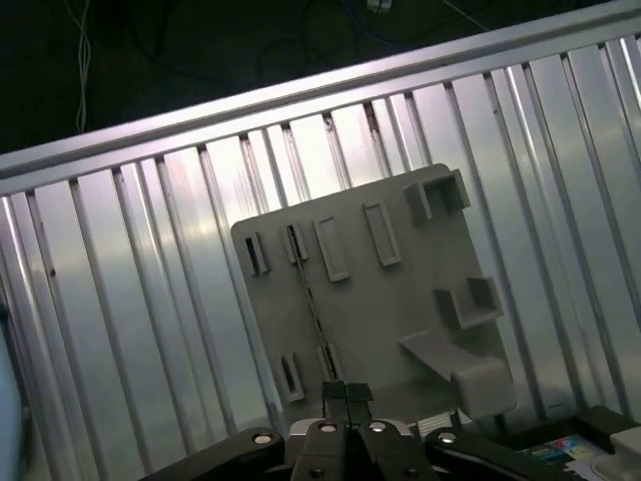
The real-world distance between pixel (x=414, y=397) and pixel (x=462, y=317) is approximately 9.0 centimetres.
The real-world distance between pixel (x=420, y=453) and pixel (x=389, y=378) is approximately 25.9 centimetres.
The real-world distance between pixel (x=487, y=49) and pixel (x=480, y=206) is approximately 15.3 centimetres.
